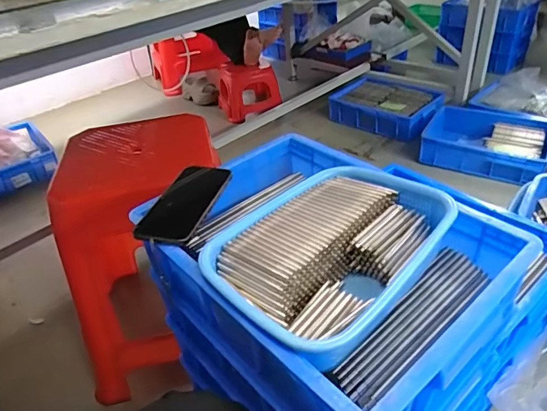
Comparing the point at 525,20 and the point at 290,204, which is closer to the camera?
the point at 290,204

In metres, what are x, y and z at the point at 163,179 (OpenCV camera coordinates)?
(-0.180, -0.042, 0.704)

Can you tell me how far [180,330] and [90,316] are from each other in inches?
10.61

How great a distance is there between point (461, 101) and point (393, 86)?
321 mm

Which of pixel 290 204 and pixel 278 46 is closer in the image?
pixel 290 204

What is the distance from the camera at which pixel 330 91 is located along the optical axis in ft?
6.271

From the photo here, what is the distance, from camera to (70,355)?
1.072 meters

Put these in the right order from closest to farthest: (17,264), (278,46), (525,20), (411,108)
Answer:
1. (17,264)
2. (411,108)
3. (525,20)
4. (278,46)

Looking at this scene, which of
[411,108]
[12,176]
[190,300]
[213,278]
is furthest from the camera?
[411,108]

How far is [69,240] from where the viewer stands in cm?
71.7

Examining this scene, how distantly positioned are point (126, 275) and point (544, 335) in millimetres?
994

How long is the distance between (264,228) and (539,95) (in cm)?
155.0

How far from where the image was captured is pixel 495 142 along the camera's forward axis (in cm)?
152.2

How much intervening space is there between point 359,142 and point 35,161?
1.226 meters

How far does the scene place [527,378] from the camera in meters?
0.786

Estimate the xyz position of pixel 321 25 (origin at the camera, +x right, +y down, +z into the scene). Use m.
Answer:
(0.255, -0.950, 2.281)

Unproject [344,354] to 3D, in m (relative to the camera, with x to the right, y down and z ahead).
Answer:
(0.071, 0.148, 0.432)

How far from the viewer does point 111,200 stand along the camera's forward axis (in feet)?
2.258

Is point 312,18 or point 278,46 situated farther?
point 278,46

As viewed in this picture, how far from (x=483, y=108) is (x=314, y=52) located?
90.1cm

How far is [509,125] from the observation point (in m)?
1.554

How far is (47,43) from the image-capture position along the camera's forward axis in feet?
1.570

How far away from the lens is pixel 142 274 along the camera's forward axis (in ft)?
3.888
